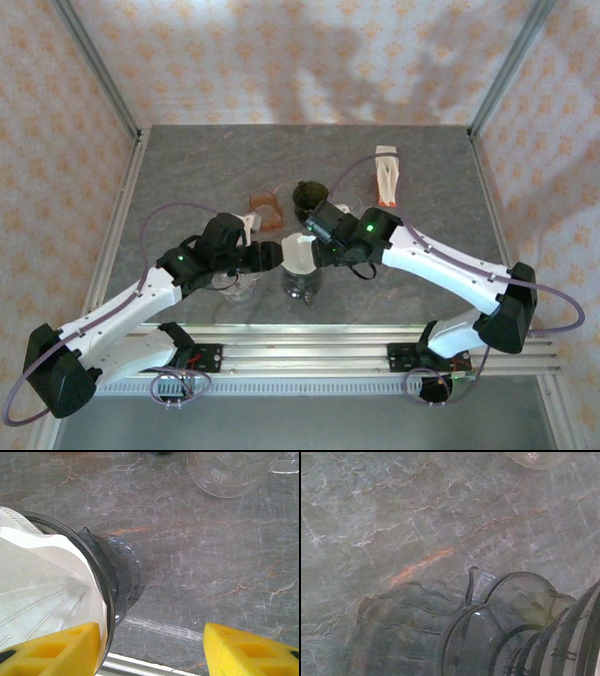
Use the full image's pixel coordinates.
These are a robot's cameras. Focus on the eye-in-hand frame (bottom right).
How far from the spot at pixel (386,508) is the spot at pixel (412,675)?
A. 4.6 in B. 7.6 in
A
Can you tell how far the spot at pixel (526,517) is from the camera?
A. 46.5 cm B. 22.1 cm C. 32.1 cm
C
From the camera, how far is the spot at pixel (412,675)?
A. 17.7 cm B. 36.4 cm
A
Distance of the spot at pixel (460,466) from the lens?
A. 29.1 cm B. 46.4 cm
A
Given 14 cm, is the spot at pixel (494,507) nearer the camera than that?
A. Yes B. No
B
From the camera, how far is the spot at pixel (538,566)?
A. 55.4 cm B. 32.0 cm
B
